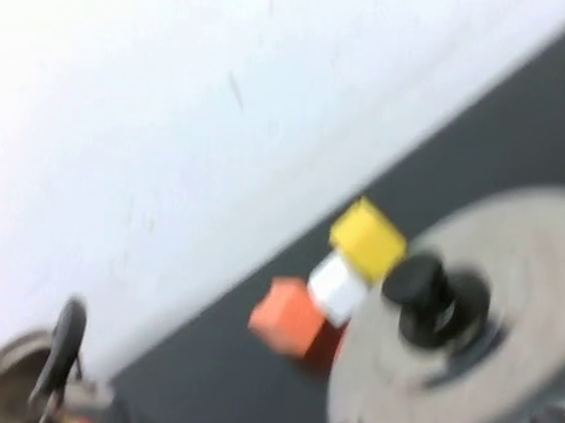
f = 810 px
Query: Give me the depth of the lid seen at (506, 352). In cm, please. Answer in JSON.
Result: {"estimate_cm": 39.4}
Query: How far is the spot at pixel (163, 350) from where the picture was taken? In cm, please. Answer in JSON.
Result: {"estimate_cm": 73.5}
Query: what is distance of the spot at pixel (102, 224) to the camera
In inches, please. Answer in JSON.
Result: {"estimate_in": 28.6}
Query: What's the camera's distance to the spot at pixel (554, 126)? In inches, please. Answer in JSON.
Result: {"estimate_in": 22.1}
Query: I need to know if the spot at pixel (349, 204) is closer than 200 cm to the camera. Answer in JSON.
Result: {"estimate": true}
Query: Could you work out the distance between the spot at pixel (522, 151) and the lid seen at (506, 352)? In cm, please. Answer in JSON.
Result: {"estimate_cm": 21.2}
